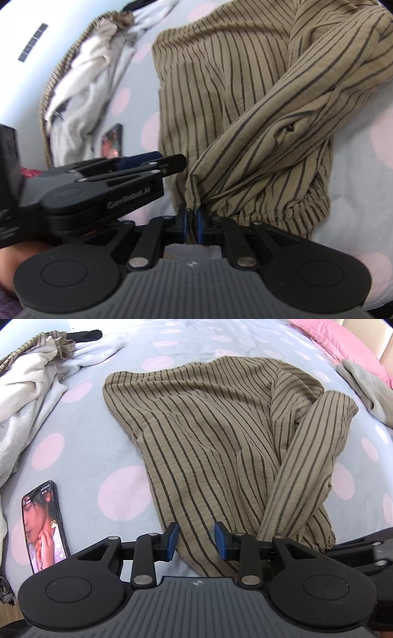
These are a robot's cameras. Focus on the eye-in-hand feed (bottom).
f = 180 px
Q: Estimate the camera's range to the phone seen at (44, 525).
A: 16.8cm
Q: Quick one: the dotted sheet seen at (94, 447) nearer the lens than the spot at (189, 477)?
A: No
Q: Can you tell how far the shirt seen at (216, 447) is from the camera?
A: 21.5cm
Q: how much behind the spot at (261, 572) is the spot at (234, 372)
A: 22.9cm
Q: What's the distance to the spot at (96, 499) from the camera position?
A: 19.8cm
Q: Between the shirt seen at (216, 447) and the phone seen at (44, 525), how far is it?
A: 24.2cm
